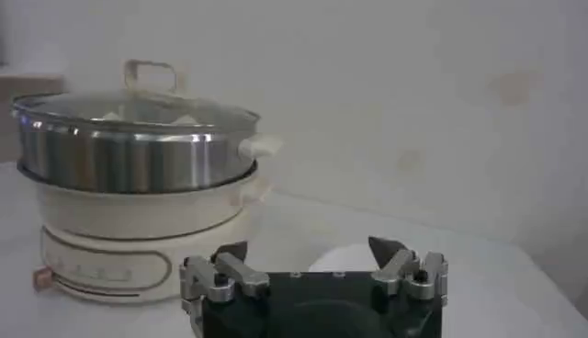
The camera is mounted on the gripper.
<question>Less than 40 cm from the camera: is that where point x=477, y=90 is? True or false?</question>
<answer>false</answer>
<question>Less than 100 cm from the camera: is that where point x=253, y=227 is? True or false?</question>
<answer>true</answer>
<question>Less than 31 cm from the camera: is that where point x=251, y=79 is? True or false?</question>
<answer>false</answer>
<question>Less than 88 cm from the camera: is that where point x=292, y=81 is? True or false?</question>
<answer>true</answer>
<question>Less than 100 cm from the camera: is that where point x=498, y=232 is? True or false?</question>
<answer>true</answer>
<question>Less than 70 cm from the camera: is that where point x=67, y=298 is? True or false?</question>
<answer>true</answer>
